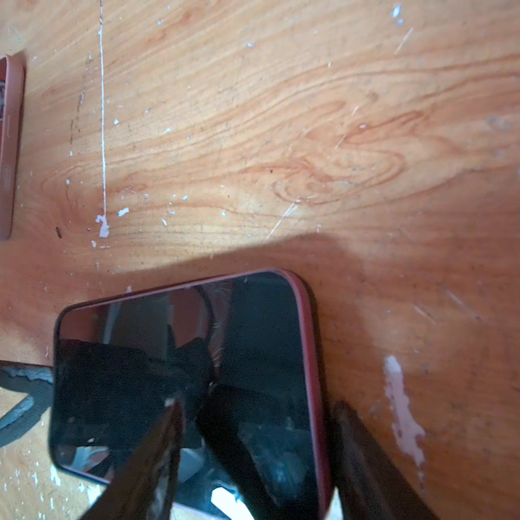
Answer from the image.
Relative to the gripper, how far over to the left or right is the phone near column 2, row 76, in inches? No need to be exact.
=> Looks like 8 in to the left.
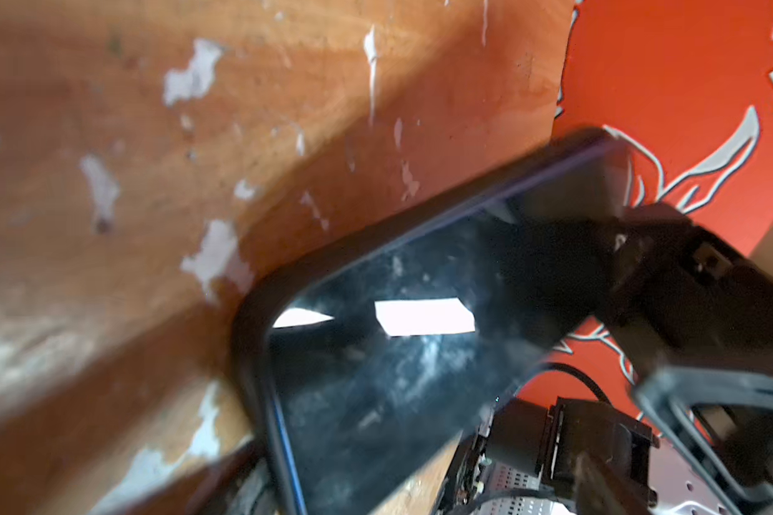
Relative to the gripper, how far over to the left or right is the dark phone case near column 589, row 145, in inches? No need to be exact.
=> Looks like 2 in to the right.
